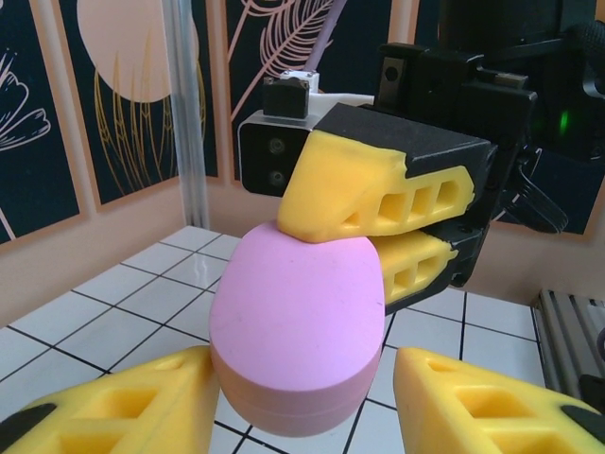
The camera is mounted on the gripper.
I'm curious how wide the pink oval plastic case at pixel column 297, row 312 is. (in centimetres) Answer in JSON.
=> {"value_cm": 3.6}
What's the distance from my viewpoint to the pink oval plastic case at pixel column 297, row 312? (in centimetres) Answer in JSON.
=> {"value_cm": 7.9}
